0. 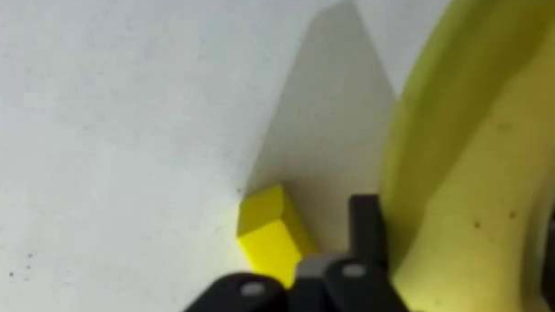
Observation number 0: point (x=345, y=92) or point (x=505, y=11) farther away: Point (x=345, y=92)
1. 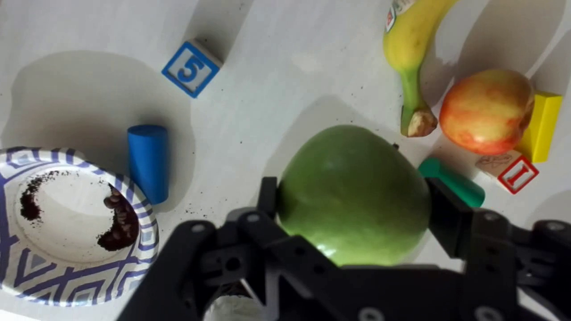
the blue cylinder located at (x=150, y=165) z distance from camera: 257 millimeters
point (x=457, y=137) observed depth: 251 millimeters
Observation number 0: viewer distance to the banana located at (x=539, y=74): 132 millimeters
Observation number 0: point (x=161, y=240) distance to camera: 210 millimeters
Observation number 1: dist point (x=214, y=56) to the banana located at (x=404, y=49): 142 millimeters
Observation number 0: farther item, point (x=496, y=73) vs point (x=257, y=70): Point (x=257, y=70)
